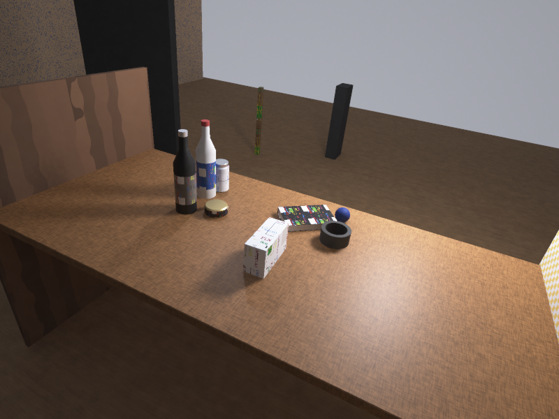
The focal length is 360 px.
Query: Please tell me the depth of the bottle @ (184,177) as seen from the camera. (in m) Number only.
Result: 1.24
Query: What is the depth value of the box @ (265,247), in m? Number only.
Result: 1.02
Query: If I'm looking through this camera, how far away is the point at (82,241), in m? Number only.
Result: 1.13
Query: Which object, the book @ (305,216) or the point at (283,245), has more distance to the camera?
Result: book @ (305,216)
